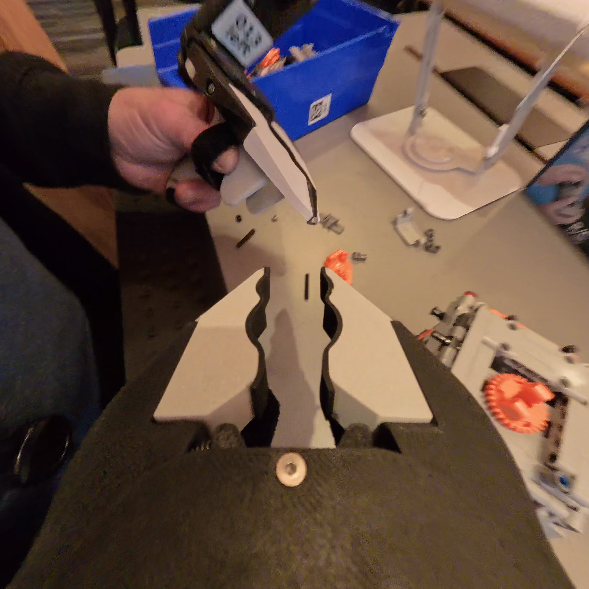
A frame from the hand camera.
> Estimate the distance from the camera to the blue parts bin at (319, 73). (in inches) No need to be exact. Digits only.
13
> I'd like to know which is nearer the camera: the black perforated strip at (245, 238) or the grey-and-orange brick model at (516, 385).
grey-and-orange brick model
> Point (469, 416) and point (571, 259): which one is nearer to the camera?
point (469, 416)
